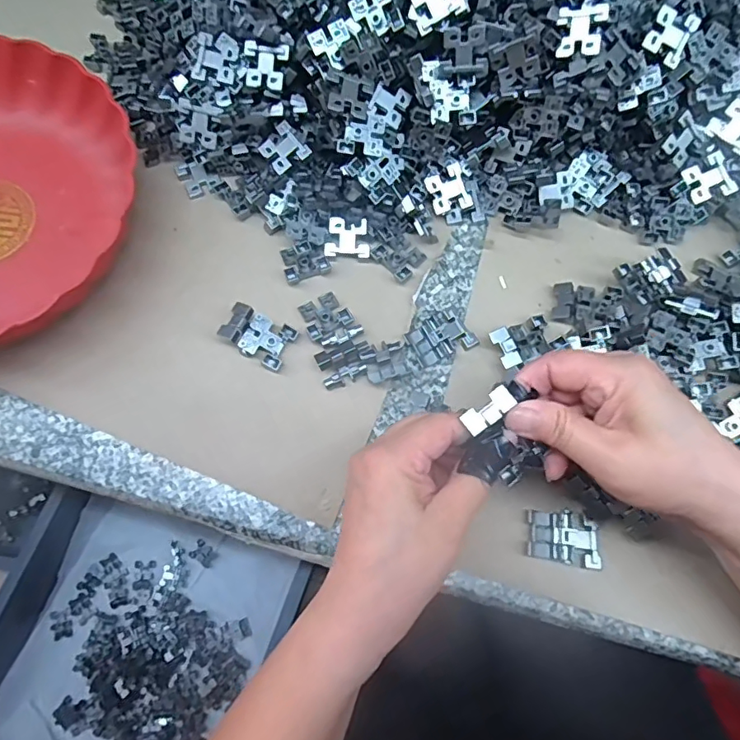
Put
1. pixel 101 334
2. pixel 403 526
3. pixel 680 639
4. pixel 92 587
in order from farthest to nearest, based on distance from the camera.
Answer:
pixel 92 587 → pixel 101 334 → pixel 680 639 → pixel 403 526

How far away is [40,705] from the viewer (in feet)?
2.77

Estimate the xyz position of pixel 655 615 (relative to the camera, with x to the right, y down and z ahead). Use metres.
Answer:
(0.170, 0.146, 0.309)

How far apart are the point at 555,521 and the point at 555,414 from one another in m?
0.10

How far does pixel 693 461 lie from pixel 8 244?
0.45m

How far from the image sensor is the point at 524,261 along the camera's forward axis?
384 mm

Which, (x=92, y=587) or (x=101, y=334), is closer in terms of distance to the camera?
(x=101, y=334)

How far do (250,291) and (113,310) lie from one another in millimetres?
98

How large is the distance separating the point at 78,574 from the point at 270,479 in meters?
0.78

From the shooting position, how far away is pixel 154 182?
39.8cm

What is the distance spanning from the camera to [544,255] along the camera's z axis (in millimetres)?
386

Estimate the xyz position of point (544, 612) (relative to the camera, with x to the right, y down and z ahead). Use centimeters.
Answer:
(10.4, 14.5, 31.1)

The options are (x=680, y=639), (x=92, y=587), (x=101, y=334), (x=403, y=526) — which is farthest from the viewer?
(x=92, y=587)

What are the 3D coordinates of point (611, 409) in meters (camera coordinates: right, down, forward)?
(0.114, 0.018, 0.245)

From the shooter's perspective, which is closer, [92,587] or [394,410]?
[394,410]

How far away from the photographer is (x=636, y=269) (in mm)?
368

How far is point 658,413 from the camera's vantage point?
0.23 meters

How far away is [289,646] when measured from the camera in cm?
24.0

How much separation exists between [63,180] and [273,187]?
0.17 metres

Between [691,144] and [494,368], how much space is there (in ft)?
0.73

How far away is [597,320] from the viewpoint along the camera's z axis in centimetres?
35.9

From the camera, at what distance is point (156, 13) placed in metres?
0.41

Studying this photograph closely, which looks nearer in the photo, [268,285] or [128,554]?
[268,285]
